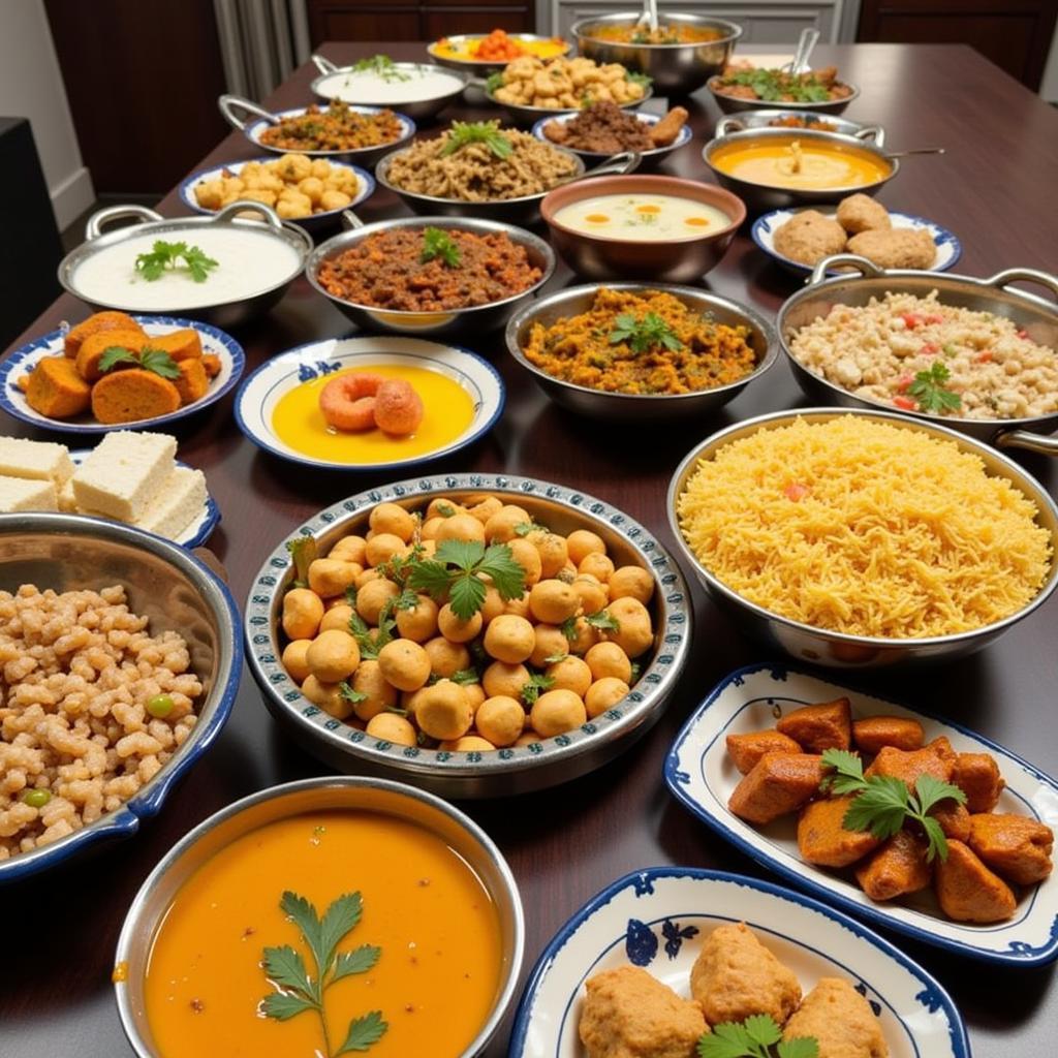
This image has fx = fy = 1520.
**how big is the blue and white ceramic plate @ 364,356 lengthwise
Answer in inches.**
I'd put the blue and white ceramic plate @ 364,356 at 9.6 in.

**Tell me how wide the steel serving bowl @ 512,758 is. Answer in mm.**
Something like 295 mm.

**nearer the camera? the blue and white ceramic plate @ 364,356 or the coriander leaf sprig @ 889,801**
That would be the coriander leaf sprig.

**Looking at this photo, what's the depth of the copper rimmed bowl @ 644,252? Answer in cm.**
The copper rimmed bowl @ 644,252 sits about 150.9 cm away.

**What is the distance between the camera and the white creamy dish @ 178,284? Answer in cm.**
Roughly 153.4 cm.

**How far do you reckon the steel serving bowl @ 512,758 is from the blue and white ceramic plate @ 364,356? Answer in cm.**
About 57.6 cm apart.

